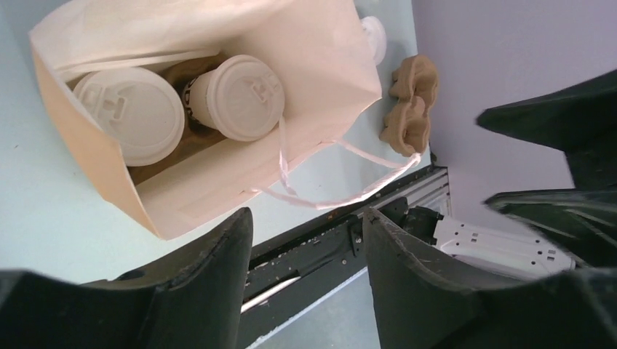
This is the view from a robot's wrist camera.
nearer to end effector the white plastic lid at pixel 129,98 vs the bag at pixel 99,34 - The bag
